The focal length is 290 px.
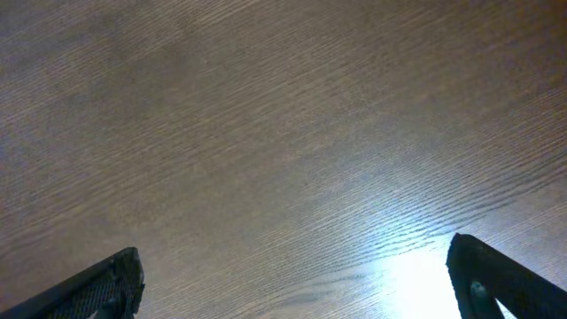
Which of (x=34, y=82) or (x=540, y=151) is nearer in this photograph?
(x=34, y=82)

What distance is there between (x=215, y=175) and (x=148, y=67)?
112 mm

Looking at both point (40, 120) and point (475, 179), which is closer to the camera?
point (40, 120)

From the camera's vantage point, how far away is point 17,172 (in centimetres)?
25.5

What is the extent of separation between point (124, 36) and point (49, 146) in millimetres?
119

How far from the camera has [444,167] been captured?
0.894ft

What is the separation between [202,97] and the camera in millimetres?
257

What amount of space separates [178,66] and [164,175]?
0.099 metres

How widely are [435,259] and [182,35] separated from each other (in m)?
0.316

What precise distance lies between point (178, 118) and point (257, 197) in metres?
0.101

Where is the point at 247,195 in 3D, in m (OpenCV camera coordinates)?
(-0.031, 0.034, 0.266)

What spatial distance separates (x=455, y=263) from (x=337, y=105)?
0.650 ft

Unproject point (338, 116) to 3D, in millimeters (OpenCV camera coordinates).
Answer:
(53, -38, 264)

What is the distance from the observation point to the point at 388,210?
27.4 cm

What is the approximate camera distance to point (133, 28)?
0.818 feet

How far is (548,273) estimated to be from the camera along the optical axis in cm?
28.7

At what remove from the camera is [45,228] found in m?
0.260

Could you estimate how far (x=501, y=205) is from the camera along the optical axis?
0.913ft

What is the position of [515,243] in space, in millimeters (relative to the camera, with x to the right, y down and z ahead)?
(232, 84, 282)

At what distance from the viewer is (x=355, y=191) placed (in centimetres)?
27.1

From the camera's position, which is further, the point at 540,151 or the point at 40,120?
the point at 540,151
